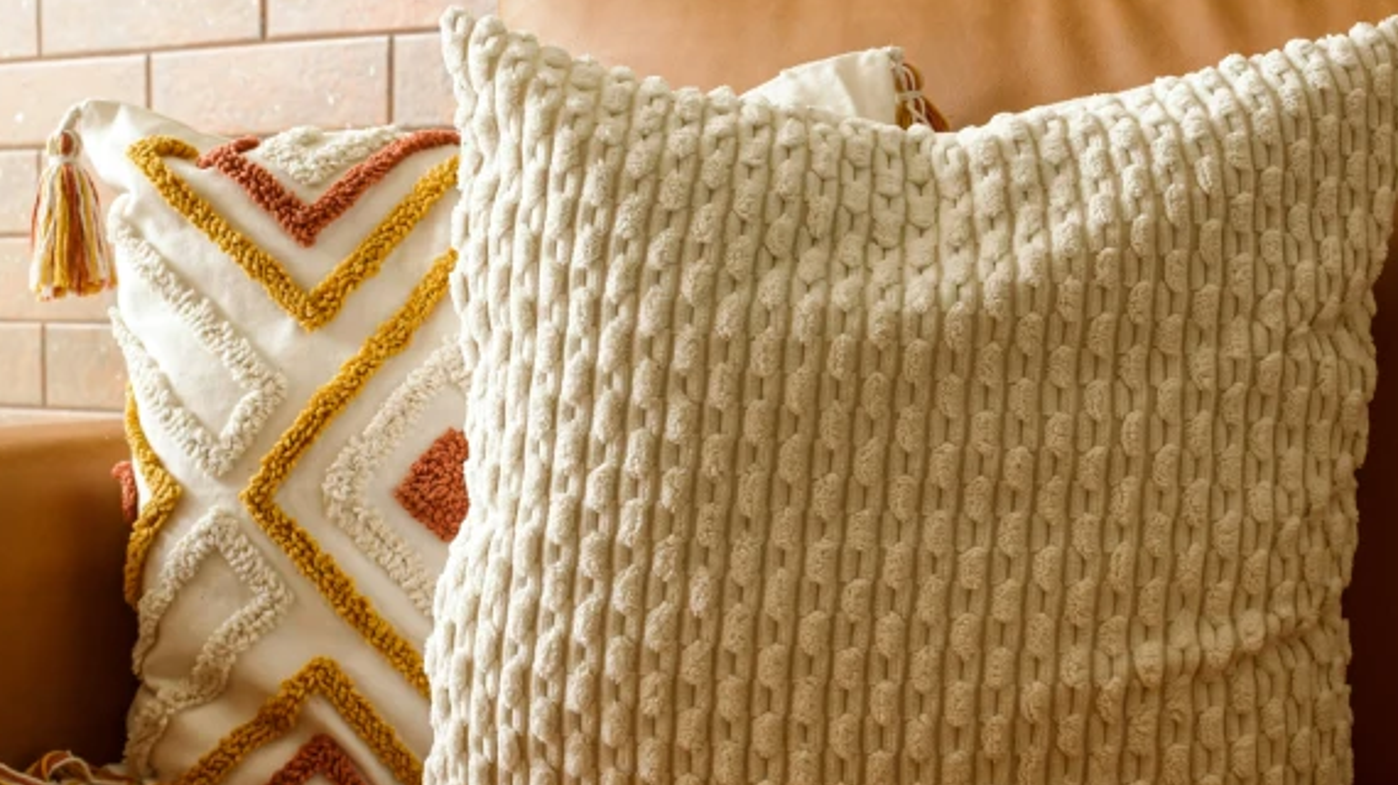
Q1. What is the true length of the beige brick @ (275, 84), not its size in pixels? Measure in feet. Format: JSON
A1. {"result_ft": 0.6}

